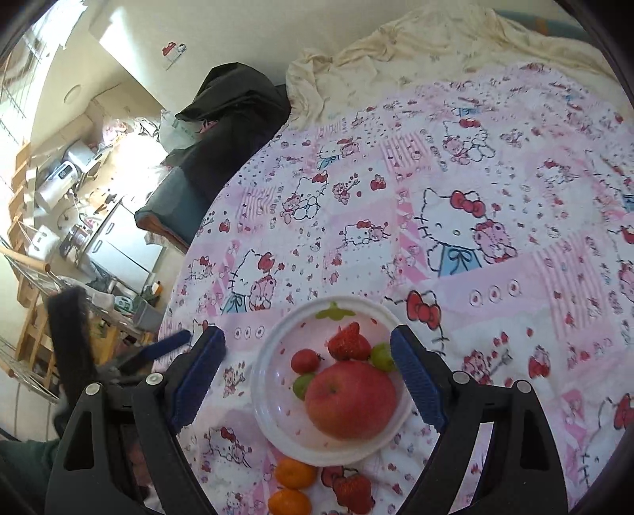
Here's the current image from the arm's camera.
What's the depth of the surface at (279, 302) in this frame (cm)?
34.3 centimetres
Please tell me the depth of the plate @ (277, 436) as seen from the camera. Report lengths in cm.
22.4 centimetres
When you look at this picture and think about how far things are from the camera, which would you say is nearer, the surface at (315, 210) or the surface at (493, 313)?
the surface at (493, 313)
How far back from the lens is the surface at (167, 144) (cm)?
96.1 centimetres
Which is nearer in depth, the surface at (376, 149) or the surface at (164, 271)?
the surface at (376, 149)
Distance of the surface at (111, 308) from the lens (cm)?
112.6 centimetres
Any idea how far the plate @ (277, 436) is from the surface at (315, 210) (cm)?
35.6 centimetres
